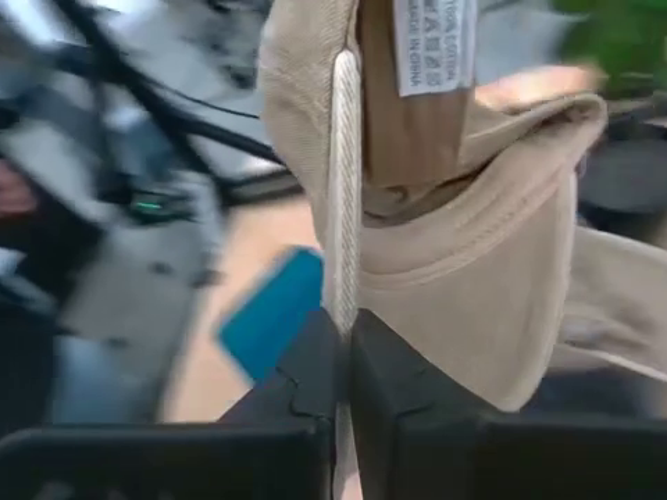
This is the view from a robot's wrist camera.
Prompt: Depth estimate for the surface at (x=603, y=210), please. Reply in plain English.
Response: Looks like 47.5 centimeters.

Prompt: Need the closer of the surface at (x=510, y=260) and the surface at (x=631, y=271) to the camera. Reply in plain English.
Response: the surface at (x=510, y=260)

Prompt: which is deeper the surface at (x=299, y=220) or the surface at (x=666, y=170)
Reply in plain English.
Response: The surface at (x=299, y=220) is more distant.

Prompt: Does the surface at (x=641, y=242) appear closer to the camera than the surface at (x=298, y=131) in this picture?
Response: no

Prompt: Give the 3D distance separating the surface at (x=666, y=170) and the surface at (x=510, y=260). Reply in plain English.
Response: Roughly 44.1 centimeters in a straight line.

